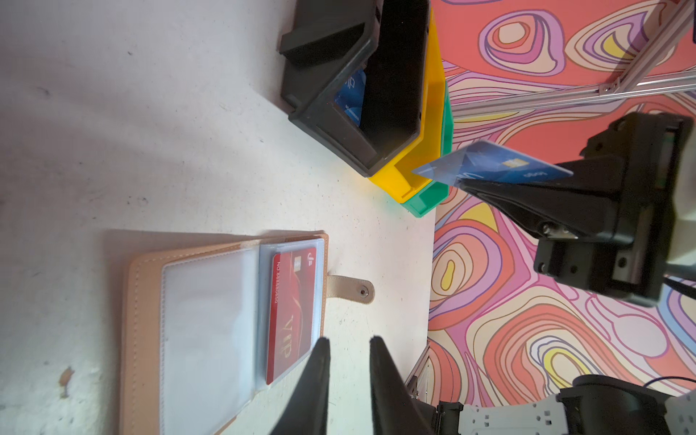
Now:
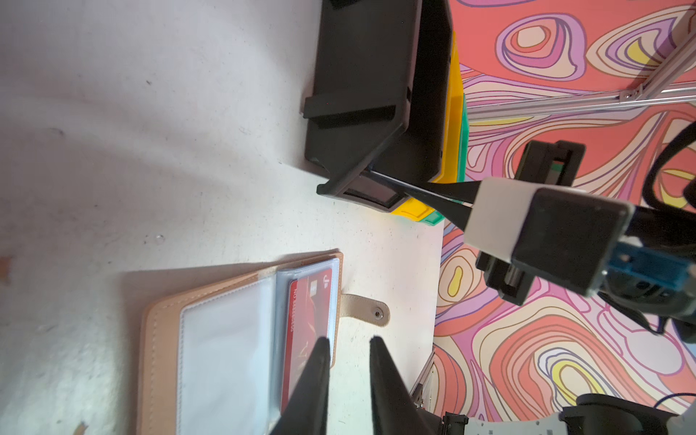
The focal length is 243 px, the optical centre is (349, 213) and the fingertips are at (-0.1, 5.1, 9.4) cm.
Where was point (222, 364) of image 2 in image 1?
[205, 324]
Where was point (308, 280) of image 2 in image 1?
[292, 255]
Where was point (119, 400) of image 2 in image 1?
[104, 350]
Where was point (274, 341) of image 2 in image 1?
[258, 310]
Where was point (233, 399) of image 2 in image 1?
[216, 359]
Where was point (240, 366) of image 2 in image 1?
[223, 329]
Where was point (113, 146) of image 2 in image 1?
[96, 109]
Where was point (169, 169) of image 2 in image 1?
[151, 137]
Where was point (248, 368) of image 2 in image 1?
[231, 332]
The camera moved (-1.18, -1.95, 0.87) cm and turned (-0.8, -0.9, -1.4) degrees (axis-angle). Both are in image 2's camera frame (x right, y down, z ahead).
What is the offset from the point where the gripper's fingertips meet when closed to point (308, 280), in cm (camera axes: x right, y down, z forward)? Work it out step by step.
In image 1: (292, 255)
Lens distortion: small
With the camera's turn undone = (292, 255) rotated by (0.8, 0.9, 1.4) degrees = (295, 250)
Parallax in y = 250 - 280 = -30 px
Pixels from centre = 250 - 213 = 37 px
Depth = (focal length * move down - pixels from centre * move ahead) / parallax = (243 * (-1.95) - 37 * 0.87) / (-30) = (-473.85 - 32.19) / (-30) = -506.04 / (-30) = 16.9 cm
Right of the camera: about -2.9 cm
Down from the camera: about 4.3 cm
From the fingertips = (right, down, depth) - fingertips = (-2.9, 4.3, 16.9) - (-0.1, 5.1, 9.4) = (-2.8, -0.8, 7.5) cm
Is that point where the fingertips would close? no
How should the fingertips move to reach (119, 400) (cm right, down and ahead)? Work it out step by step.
In image 1: (104, 350)
Lens distortion: small
With the camera's turn undone = (104, 350) rotated by (0.8, 0.9, 1.4) degrees = (110, 338)
Parallax in y = 338 - 400 = -62 px
Pixels from centre = 338 - 213 = 125 px
Depth = (focal length * move down - pixels from centre * move ahead) / parallax = (243 * (-1.95) - 125 * 0.87) / (-62) = (-473.85 - 108.75) / (-62) = -582.6 / (-62) = 9.4 cm
Right of the camera: about -8.9 cm
Down from the camera: about 6.8 cm
From the fingertips = (right, down, depth) - fingertips = (-8.9, 6.8, 9.4) - (-0.1, 5.1, 9.4) = (-8.8, 1.7, 0.0) cm
Is that point where the fingertips would close? no
